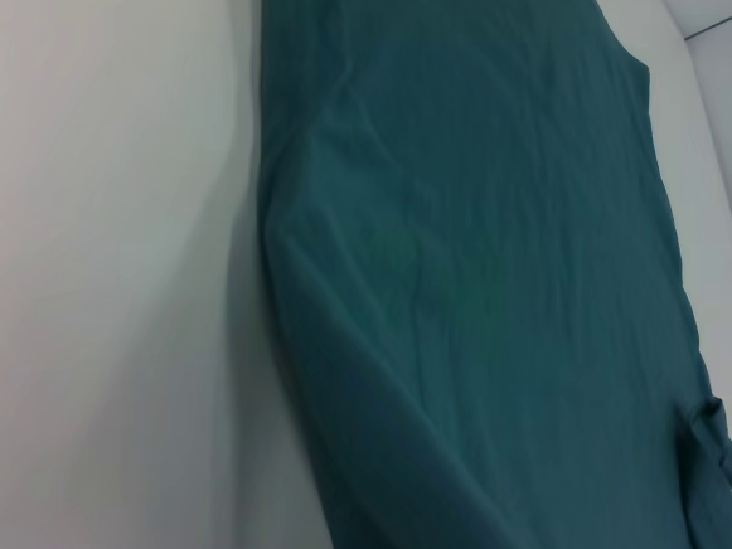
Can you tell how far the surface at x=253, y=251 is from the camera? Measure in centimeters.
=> 23.8
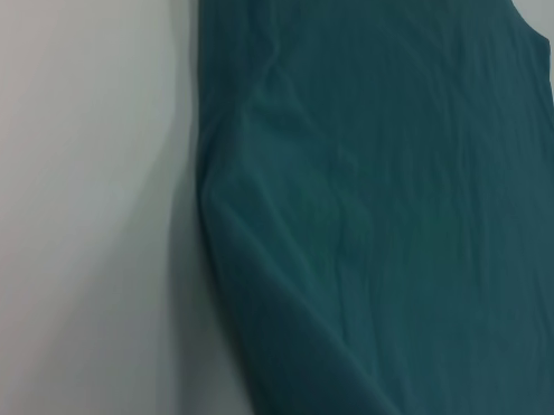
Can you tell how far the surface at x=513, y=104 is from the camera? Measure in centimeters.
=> 61.9
